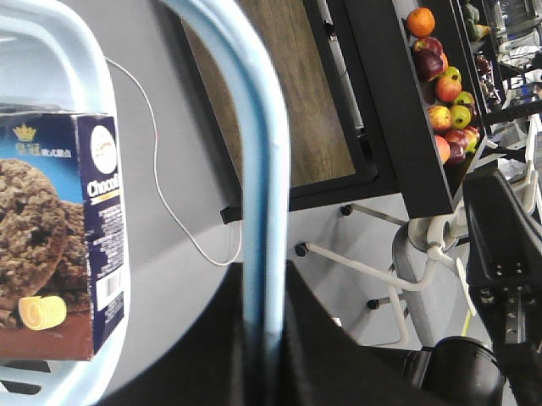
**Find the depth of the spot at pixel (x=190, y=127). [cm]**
141.9 centimetres

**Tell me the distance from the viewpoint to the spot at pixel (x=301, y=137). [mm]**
1184 millimetres

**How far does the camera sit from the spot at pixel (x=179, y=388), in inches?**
2.4 inches

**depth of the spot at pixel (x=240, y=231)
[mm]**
1507 millimetres

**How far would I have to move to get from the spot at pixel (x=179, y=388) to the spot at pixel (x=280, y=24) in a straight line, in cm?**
113.3 centimetres

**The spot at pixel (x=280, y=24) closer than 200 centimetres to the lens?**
yes

